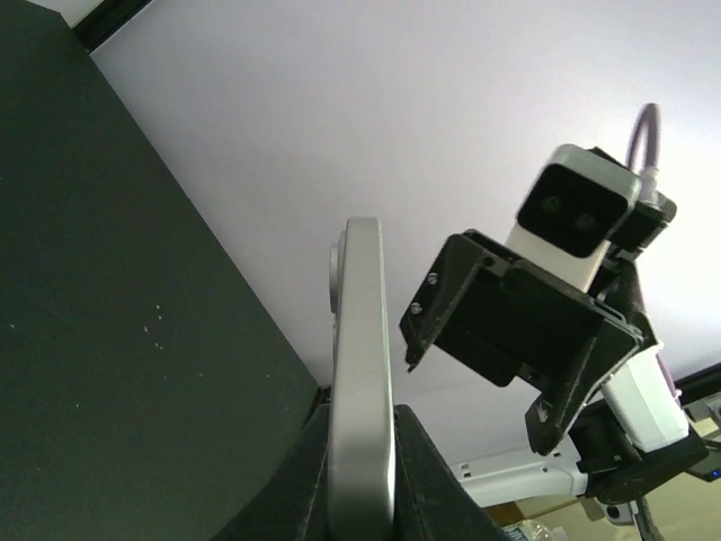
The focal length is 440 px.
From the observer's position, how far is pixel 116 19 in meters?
0.678

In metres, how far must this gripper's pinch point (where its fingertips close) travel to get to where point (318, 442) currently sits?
0.026

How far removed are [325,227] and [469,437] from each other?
1.590 ft

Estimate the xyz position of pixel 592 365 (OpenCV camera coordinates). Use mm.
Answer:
(101, 40, 193)

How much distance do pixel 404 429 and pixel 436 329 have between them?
117mm

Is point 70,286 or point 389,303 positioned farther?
point 389,303

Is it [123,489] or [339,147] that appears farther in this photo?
[339,147]

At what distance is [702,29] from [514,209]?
351 mm

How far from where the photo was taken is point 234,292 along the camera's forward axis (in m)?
0.689

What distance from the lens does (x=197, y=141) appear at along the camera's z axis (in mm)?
720

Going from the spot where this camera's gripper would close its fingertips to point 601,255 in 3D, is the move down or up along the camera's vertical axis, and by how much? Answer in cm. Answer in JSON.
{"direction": "up", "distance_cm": 4.2}

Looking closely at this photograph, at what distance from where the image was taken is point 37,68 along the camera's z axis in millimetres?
541

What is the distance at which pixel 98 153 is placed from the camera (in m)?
0.564

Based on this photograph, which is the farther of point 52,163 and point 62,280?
point 52,163

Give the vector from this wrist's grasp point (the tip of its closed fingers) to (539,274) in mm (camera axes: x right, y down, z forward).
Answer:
(92, -33, 136)

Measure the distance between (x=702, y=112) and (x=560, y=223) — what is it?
63.0 cm

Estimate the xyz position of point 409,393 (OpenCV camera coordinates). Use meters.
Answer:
(0.089, 0.226, 0.832)

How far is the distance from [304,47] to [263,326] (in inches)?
17.27

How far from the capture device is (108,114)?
0.625 metres

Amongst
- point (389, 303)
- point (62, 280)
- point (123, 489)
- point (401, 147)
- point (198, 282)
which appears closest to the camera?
point (123, 489)

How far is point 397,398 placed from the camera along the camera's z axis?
838 mm

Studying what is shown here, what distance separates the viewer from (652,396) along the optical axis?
411mm

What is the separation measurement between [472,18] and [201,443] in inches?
26.48

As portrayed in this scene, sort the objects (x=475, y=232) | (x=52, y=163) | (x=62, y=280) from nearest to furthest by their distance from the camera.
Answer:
(x=475, y=232) < (x=62, y=280) < (x=52, y=163)

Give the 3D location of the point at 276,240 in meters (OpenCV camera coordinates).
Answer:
(-0.145, -0.056, 0.750)

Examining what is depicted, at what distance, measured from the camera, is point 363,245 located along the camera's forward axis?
87mm

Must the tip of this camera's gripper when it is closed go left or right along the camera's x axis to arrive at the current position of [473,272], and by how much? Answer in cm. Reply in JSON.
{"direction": "right", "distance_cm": 5.4}
